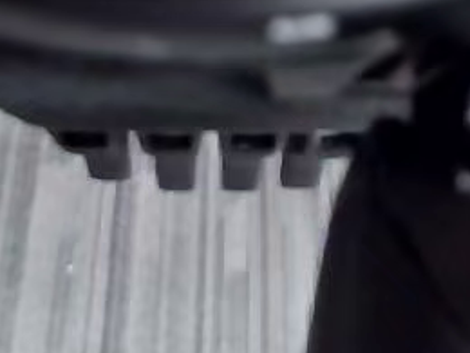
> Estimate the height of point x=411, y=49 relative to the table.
Around 21.4 inches
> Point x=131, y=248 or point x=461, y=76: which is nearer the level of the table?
Point x=131, y=248
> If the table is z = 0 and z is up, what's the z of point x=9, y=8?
Around 21.0 inches
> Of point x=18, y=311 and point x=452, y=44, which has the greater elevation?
Point x=452, y=44
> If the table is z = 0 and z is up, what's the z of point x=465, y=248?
Around 21.5 inches
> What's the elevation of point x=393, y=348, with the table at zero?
Around 21.2 inches
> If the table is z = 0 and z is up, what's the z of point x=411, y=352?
Around 21.2 inches
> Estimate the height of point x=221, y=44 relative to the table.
Around 21.2 inches
